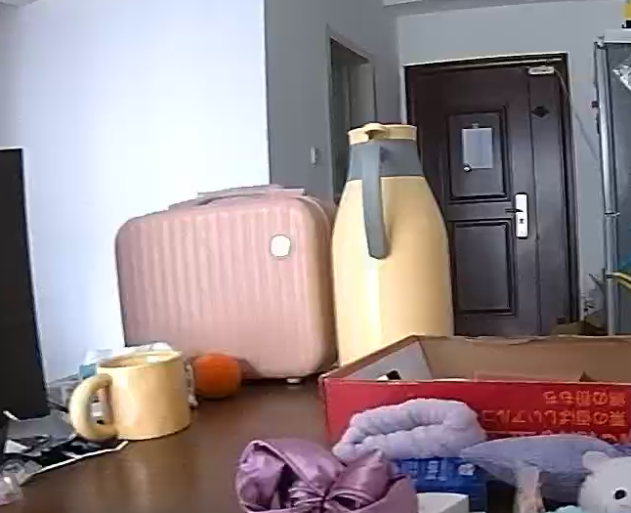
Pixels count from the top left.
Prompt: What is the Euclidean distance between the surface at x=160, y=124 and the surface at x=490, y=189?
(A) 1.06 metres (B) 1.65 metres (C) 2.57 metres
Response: C

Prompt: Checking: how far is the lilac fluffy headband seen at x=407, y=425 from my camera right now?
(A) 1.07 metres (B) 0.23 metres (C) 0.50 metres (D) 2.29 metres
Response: C

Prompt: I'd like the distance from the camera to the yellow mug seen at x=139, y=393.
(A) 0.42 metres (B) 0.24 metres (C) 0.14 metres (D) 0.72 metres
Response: D

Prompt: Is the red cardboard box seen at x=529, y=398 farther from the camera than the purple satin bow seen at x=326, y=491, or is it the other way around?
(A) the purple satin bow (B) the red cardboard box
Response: B

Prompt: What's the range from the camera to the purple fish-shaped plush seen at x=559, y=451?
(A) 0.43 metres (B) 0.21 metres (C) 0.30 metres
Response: A

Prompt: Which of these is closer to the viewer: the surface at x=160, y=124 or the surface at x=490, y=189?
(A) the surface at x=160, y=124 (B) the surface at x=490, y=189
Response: A

